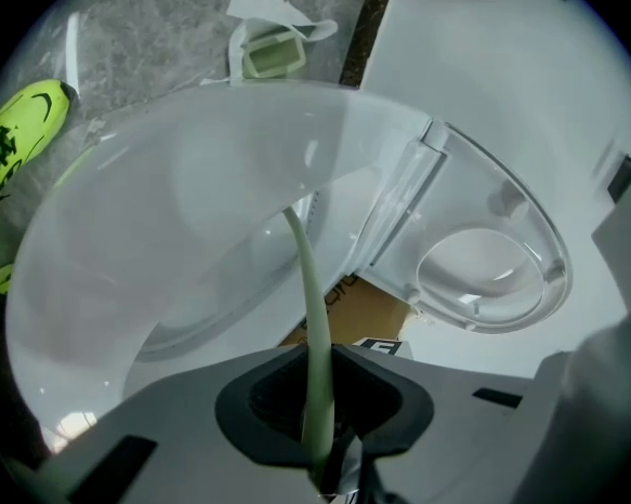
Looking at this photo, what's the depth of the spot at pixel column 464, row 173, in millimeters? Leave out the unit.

187

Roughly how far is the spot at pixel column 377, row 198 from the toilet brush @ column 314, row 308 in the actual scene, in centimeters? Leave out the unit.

19.9

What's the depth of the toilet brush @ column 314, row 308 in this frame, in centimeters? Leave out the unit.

11.3

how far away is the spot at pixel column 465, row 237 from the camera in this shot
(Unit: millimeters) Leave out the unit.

277

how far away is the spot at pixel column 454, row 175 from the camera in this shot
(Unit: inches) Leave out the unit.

7.9

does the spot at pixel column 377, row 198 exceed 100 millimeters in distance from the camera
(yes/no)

yes

